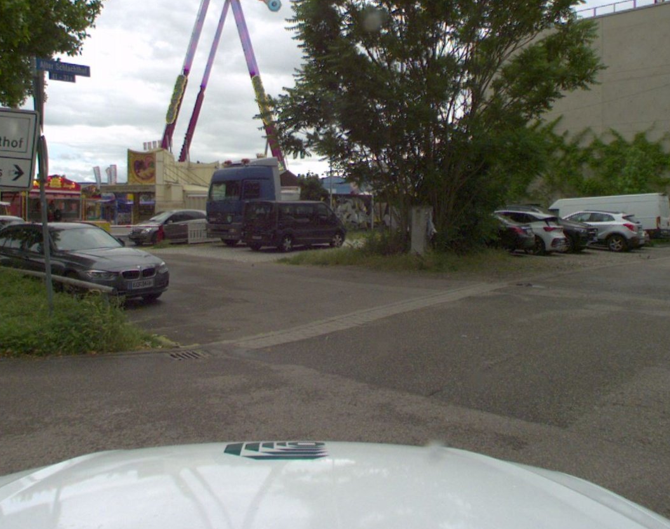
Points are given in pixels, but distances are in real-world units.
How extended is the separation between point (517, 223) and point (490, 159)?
9.34 ft

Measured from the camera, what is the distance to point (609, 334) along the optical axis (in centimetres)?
823

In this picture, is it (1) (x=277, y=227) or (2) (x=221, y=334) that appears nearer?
(2) (x=221, y=334)

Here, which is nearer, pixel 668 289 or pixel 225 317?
pixel 225 317

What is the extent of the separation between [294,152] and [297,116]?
1357mm

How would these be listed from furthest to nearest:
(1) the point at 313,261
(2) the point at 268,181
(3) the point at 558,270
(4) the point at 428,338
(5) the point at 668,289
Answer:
1. (2) the point at 268,181
2. (1) the point at 313,261
3. (3) the point at 558,270
4. (5) the point at 668,289
5. (4) the point at 428,338

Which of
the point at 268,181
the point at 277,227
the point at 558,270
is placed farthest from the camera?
the point at 268,181

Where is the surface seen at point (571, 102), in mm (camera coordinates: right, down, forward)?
(15495, -10777, 42345)

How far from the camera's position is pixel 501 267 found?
55.6 ft

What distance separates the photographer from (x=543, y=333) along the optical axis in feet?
27.3

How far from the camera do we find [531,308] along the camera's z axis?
10.1m

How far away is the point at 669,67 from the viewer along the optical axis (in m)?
38.7

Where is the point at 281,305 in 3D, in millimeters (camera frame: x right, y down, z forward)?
(-957, 681, 10581)

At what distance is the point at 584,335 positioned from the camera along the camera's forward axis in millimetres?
8197

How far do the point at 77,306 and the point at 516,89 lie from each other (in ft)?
40.4

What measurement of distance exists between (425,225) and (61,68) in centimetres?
1087

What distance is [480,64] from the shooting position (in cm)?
1787

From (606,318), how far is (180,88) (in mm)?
66453

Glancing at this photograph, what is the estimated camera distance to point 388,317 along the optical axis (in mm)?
9534

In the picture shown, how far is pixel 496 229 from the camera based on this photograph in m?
19.3

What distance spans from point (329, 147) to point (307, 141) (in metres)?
0.88

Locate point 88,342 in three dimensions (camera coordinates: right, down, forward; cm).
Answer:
(-296, 92, 717)

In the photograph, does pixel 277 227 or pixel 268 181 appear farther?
pixel 268 181
